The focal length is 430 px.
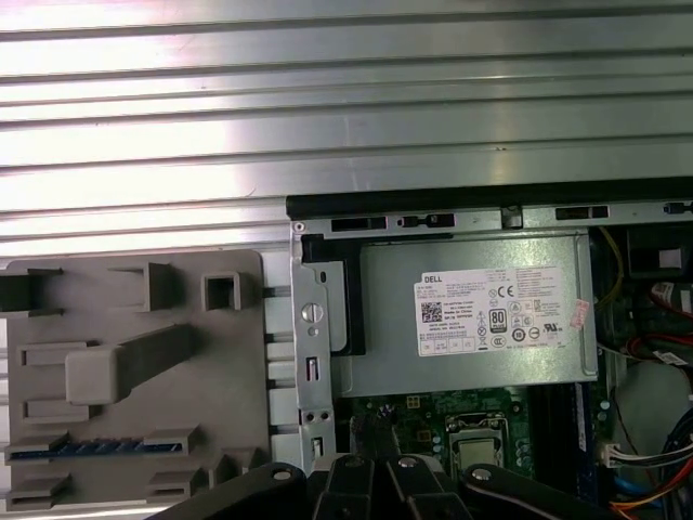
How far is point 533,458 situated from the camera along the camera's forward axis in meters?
0.36

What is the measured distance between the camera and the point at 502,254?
0.720ft

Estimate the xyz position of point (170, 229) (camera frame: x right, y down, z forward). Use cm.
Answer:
(-15.4, -3.1, 37.3)

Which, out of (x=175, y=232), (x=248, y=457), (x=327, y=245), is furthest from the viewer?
(x=175, y=232)

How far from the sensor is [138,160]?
37.4 cm

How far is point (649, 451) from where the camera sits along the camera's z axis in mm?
368

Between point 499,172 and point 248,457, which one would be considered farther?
point 499,172

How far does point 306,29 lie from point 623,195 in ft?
0.98

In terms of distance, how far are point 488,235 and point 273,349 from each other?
8.79 inches

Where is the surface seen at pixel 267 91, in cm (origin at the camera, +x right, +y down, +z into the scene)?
(-7.0, -15.4, 37.9)

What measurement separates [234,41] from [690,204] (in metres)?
0.36

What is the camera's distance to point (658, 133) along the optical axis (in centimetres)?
38.6

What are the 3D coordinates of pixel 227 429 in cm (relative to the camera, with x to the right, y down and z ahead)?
(-10.1, 14.0, 36.3)

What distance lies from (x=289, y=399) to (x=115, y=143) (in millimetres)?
272

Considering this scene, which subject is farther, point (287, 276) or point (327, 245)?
point (287, 276)

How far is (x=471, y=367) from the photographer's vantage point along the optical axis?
218 mm

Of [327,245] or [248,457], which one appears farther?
[248,457]

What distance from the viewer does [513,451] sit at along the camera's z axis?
356 millimetres

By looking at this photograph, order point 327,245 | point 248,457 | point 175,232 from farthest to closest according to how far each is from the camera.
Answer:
1. point 175,232
2. point 248,457
3. point 327,245

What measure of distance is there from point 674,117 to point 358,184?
29.5 centimetres

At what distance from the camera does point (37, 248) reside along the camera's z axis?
371mm

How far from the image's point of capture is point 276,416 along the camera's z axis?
1.212ft

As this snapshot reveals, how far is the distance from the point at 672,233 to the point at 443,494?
0.21 metres
